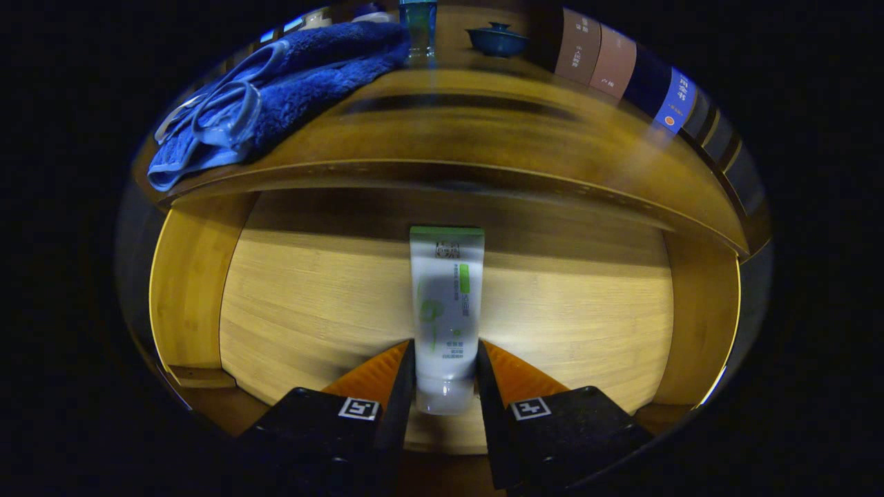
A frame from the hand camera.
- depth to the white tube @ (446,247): 14 cm
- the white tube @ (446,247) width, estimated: 4 cm
